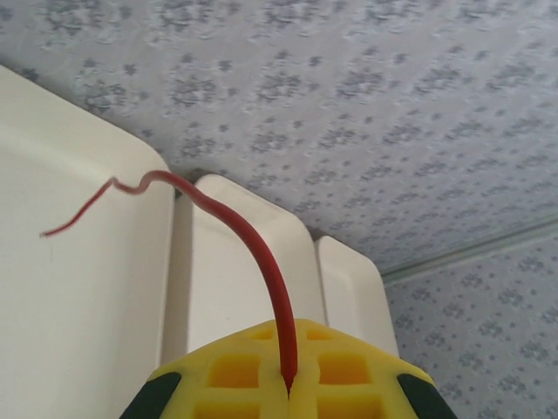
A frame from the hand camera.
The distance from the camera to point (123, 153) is 365mm.
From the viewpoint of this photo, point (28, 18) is 266mm away.
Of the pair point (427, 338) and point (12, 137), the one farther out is point (427, 338).
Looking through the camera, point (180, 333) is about 339mm away.
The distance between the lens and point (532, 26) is 326mm.
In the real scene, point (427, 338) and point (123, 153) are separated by 833mm, point to point.
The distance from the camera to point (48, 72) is 307mm.
